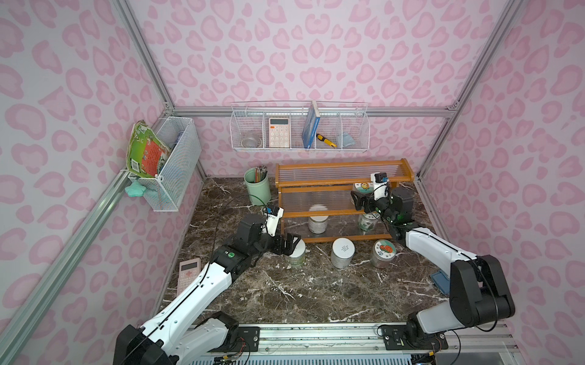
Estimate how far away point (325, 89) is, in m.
0.930
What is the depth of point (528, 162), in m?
0.696
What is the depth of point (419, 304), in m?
0.815
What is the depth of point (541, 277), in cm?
66.4
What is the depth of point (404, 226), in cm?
66.8
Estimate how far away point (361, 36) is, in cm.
79.5
